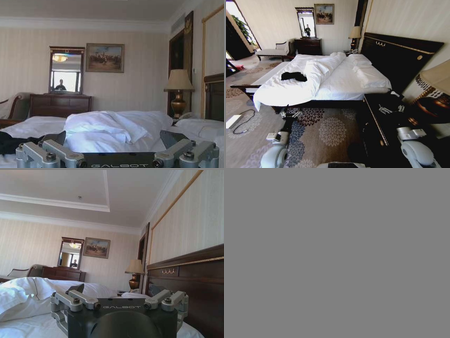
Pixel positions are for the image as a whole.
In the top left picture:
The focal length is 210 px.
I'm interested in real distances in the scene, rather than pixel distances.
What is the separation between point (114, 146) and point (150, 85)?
3.63 m

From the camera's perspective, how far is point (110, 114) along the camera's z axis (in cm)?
112.2

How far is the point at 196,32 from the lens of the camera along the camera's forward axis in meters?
3.08

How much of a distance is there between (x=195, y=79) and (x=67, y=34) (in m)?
2.70

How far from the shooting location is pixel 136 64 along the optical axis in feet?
14.30

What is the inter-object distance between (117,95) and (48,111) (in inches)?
56.45

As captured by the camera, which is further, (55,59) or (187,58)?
(55,59)

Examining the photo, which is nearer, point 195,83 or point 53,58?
point 195,83

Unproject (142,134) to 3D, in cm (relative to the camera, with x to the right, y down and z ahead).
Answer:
(15.7, 26.3, 107.6)

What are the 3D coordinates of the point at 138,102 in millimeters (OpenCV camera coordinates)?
(549, 375, 4315)

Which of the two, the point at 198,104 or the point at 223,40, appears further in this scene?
the point at 198,104

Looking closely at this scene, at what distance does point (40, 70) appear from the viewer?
428.4 cm

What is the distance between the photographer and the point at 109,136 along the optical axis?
0.89 meters

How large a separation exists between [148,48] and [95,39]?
112.5 cm

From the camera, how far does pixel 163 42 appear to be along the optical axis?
4402 mm

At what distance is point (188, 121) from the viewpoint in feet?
7.30

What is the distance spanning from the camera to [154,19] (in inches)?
168.22
